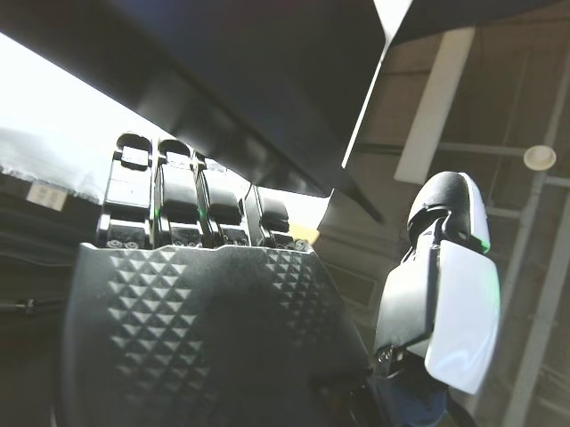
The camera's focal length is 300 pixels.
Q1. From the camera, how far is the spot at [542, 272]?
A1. 203.0 centimeters or so.

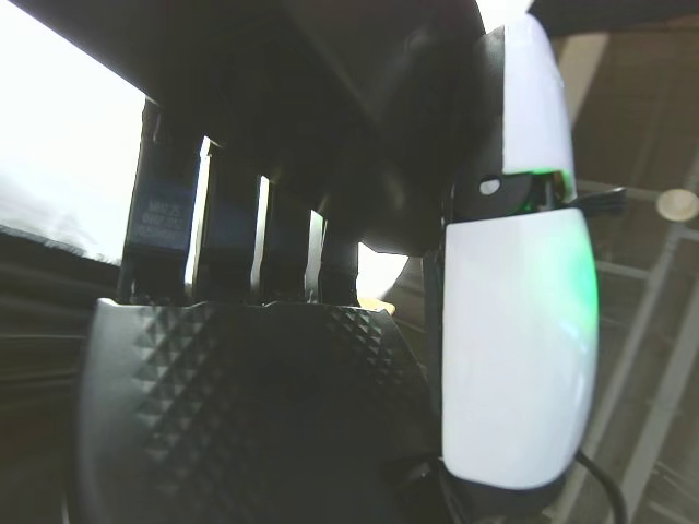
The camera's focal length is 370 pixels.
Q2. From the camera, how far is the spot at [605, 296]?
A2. 208.0 centimeters or so.

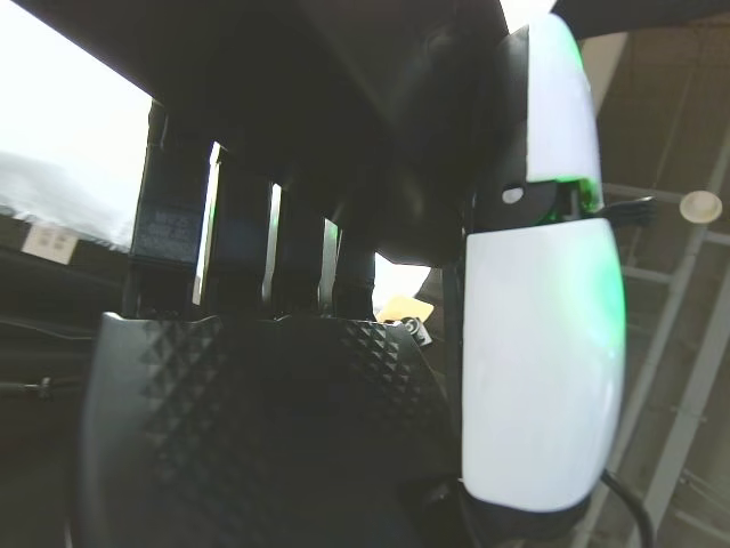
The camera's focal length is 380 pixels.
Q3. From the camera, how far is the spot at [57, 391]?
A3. 45.4 centimeters or so.

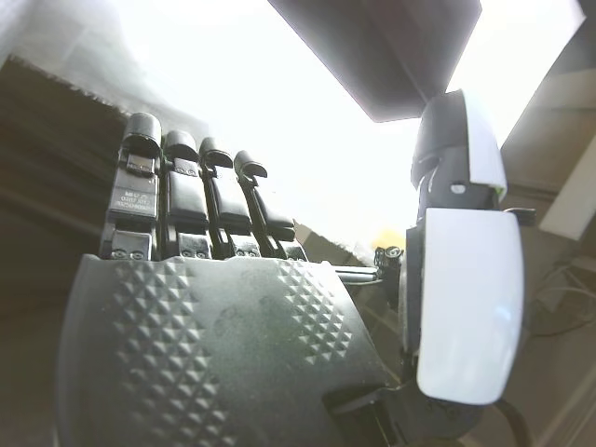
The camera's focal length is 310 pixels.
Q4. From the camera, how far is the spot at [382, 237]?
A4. 43.2 centimeters or so.

